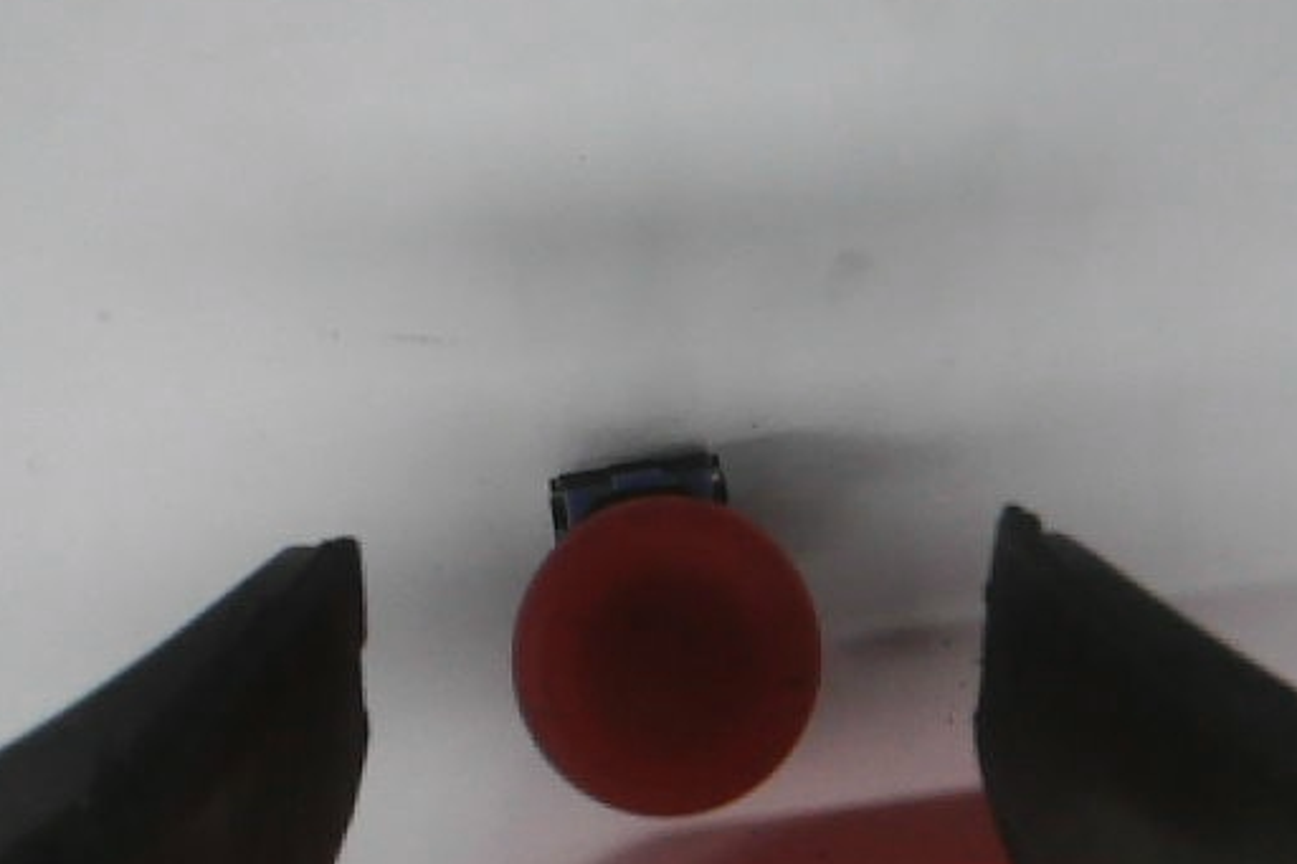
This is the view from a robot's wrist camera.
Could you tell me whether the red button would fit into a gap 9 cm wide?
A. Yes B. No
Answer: A
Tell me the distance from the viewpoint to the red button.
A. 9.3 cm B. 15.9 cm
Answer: B
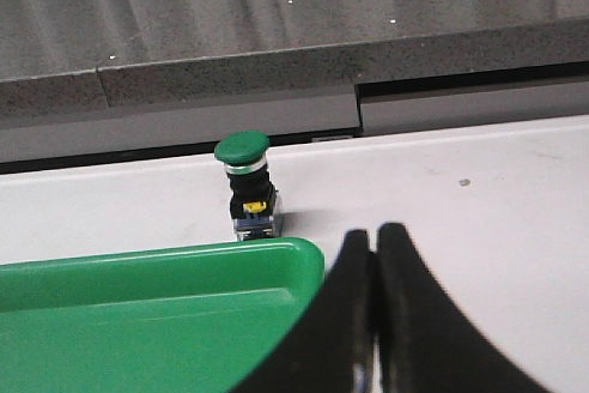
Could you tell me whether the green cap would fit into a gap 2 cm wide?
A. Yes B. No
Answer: B
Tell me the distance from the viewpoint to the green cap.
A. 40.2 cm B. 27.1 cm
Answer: A
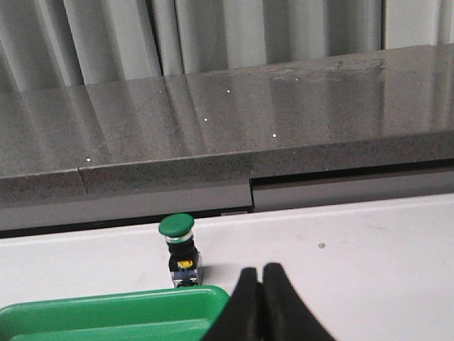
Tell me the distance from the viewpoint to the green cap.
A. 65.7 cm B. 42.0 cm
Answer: B
